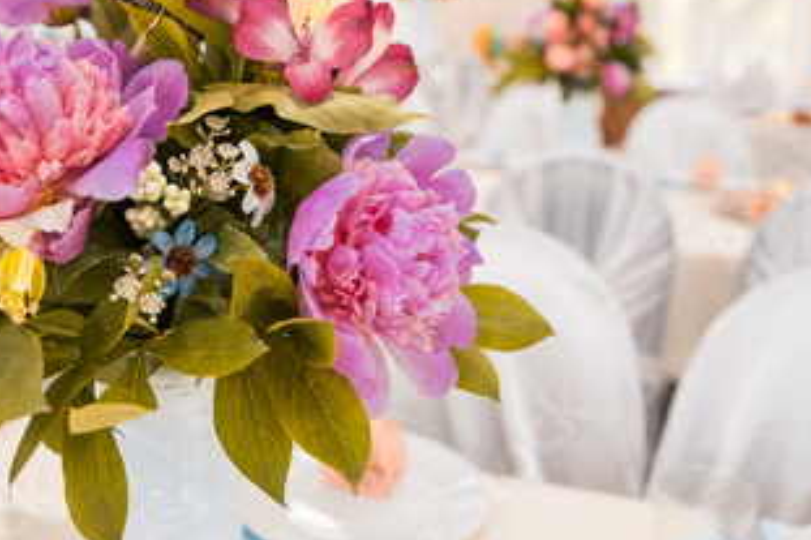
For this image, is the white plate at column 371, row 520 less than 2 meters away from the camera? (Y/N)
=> Y
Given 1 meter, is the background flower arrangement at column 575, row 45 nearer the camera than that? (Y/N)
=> N
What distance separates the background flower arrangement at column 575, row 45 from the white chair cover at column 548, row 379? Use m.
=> 1.34
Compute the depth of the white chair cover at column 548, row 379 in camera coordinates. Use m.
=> 1.31
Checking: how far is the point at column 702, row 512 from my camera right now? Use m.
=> 1.00
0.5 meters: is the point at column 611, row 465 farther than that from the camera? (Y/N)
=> Y
